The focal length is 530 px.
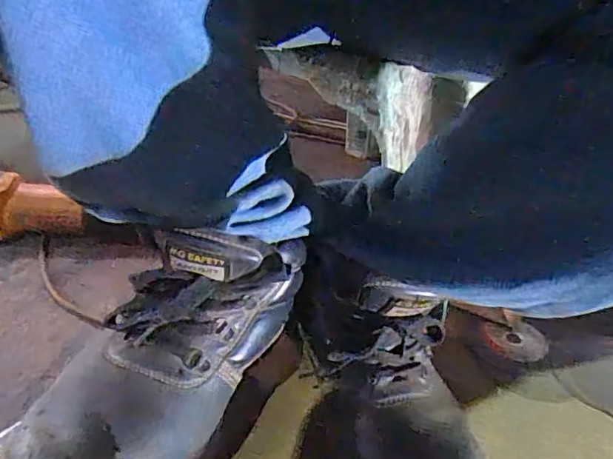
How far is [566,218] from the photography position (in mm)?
271

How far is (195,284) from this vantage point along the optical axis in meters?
0.339

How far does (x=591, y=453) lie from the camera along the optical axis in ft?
1.427

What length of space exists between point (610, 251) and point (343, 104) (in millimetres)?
283

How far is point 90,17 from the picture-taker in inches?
7.41

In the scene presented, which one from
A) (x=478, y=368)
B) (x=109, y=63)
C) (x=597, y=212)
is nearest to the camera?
(x=109, y=63)

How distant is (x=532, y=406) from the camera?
492mm

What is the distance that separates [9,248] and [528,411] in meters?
0.594

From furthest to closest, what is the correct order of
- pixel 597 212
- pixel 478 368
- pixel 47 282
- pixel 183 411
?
1. pixel 47 282
2. pixel 478 368
3. pixel 183 411
4. pixel 597 212

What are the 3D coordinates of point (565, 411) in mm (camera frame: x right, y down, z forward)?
(236, 166, 480)

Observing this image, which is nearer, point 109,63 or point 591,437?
point 109,63

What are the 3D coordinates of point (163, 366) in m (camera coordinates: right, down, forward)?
(-0.088, 0.084, 0.326)

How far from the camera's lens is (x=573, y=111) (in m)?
0.280

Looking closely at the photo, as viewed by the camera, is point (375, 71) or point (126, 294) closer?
point (375, 71)

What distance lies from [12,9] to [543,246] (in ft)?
0.844

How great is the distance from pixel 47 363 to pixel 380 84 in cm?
38.8

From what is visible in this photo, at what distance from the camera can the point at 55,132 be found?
0.725 feet

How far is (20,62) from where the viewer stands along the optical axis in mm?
187

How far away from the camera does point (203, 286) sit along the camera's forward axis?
0.341 meters

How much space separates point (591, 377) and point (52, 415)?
18.54 inches

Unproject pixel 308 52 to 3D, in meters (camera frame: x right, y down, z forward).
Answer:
(0.002, -0.156, 0.466)

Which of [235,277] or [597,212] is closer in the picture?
[597,212]

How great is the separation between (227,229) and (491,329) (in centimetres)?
37.7
